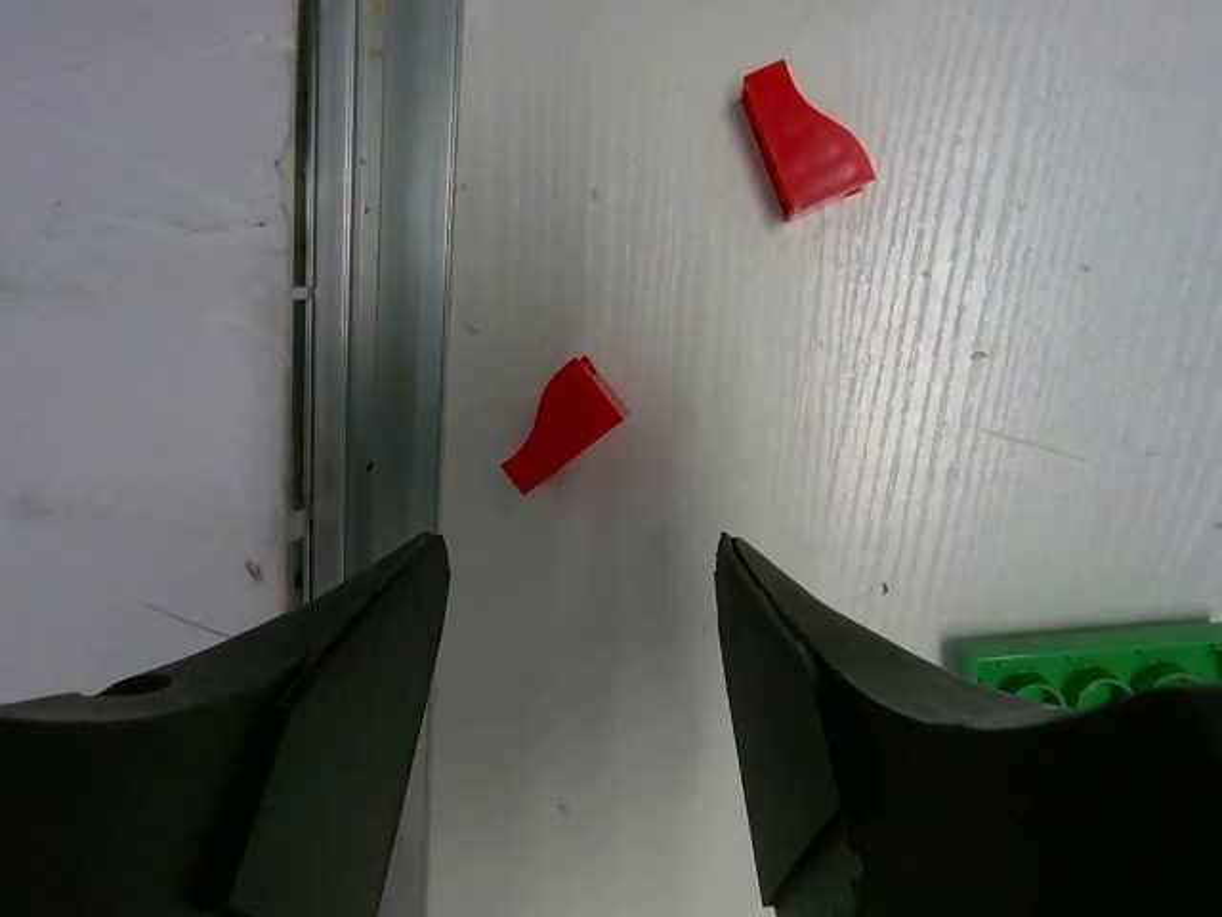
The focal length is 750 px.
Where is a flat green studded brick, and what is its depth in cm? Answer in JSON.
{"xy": [1089, 660], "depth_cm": 18.2}
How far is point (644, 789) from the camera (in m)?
0.212
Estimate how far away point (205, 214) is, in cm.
19.3
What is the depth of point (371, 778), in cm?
10.5
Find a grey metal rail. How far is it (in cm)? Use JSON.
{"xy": [373, 287], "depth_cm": 19.7}
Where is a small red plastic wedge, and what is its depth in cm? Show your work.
Location: (566, 425)
Edge pixels: (503, 463), (606, 383)
Apparent size = √((606 − 503)² + (463 − 383)²) = 130 px
Physical size ≈ 3.2 cm
Depth = focal length × physical size / apparent size = 750 × 3.2 / 130 = 18.5 cm
